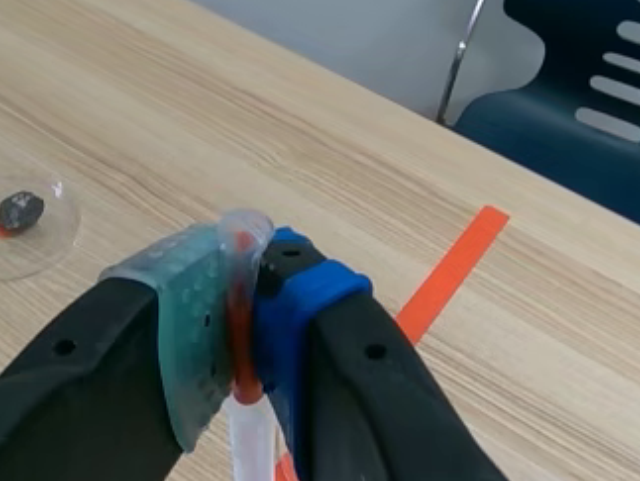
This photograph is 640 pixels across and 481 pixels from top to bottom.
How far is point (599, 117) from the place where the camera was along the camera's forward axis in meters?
1.192

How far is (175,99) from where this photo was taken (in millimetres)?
593

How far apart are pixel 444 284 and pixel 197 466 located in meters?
0.202

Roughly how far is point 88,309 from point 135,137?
0.478m

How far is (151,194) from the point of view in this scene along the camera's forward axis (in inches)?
20.29

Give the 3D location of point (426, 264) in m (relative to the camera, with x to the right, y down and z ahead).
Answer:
(0.070, 0.016, 0.513)

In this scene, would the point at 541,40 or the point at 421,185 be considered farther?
the point at 541,40

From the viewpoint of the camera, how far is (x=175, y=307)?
10.5cm

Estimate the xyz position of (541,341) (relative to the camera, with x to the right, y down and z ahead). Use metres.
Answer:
(0.138, 0.063, 0.482)

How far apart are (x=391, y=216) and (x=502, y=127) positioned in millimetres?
671

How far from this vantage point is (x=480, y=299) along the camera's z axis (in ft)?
1.631

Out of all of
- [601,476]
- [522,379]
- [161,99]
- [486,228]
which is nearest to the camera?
[601,476]

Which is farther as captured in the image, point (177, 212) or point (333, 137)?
point (333, 137)

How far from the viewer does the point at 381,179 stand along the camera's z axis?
0.566 meters

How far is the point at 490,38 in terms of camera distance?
1235 mm

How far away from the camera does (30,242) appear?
1.540 feet

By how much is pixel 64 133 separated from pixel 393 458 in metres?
0.518

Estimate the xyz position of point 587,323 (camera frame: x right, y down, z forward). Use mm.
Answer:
(172, 54, 499)

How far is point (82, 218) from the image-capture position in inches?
19.30

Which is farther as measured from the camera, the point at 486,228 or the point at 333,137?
the point at 333,137

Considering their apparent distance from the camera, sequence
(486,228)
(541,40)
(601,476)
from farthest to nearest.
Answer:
(541,40) → (486,228) → (601,476)

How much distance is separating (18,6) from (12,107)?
14.0 cm

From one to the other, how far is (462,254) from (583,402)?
12.6 cm
